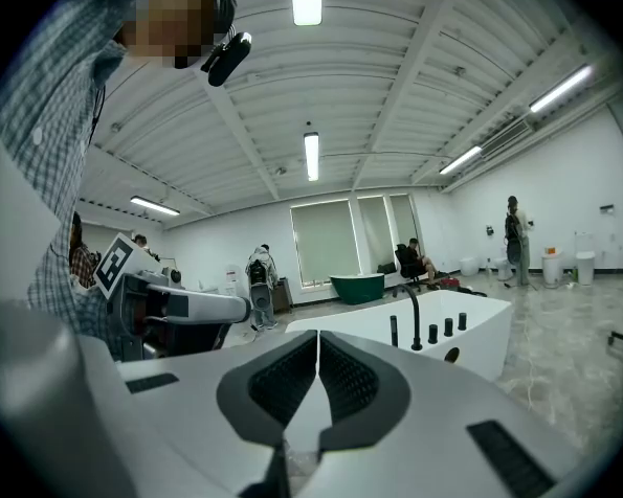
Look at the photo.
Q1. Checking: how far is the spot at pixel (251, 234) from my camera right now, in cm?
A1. Approx. 421.0 centimetres.

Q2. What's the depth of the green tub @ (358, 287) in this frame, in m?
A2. Approx. 3.392 metres.

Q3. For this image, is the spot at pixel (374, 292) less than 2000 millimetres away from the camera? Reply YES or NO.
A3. NO.

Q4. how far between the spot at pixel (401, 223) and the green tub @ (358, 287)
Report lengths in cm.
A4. Approx. 243.6 centimetres.

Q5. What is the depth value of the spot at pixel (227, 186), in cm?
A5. Approx. 327.7 centimetres.

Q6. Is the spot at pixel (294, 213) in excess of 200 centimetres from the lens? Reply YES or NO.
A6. YES.

